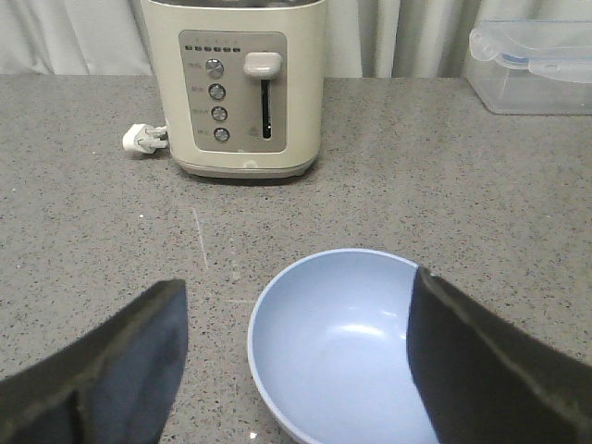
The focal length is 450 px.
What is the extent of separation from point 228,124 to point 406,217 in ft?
0.60

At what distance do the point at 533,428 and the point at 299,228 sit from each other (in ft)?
1.12

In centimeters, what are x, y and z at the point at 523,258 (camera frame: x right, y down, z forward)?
(18.9, 4.8, 38.3)

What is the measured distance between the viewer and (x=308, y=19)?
34.9 cm

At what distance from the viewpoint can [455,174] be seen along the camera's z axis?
47.2 cm

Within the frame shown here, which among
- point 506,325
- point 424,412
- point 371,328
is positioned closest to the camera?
point 506,325

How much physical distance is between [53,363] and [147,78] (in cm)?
61.9

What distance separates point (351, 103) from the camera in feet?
1.93

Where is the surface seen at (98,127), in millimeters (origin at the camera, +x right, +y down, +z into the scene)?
(-232, -87, 534)

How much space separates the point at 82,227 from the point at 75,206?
0.104ft

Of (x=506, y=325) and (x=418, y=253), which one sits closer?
(x=506, y=325)

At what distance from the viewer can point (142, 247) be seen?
38.6 centimetres

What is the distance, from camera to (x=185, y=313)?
4.23 inches

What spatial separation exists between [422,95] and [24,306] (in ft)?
1.66

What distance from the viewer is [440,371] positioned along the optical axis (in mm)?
95

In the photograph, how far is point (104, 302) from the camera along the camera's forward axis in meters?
0.34

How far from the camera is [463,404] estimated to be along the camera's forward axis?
0.09 m

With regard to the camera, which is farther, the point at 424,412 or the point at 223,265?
the point at 223,265

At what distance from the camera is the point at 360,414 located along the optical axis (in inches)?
10.92

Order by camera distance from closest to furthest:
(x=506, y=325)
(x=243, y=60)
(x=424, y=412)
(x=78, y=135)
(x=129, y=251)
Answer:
1. (x=506, y=325)
2. (x=424, y=412)
3. (x=243, y=60)
4. (x=129, y=251)
5. (x=78, y=135)

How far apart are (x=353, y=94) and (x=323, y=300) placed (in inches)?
14.41

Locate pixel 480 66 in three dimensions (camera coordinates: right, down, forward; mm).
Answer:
(232, -171, 577)

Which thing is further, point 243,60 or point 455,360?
point 243,60
